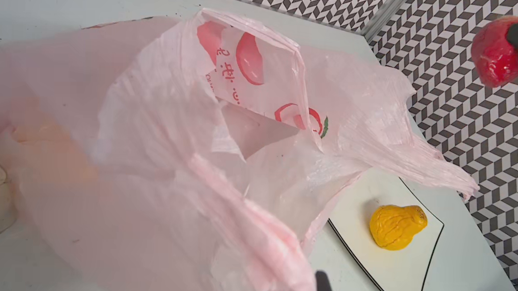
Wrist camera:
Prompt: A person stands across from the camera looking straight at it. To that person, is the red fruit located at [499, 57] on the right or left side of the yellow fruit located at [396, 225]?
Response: left

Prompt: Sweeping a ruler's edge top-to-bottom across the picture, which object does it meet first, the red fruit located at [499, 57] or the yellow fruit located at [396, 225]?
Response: the red fruit

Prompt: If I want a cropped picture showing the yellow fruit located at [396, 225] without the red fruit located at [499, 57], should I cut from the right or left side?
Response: right

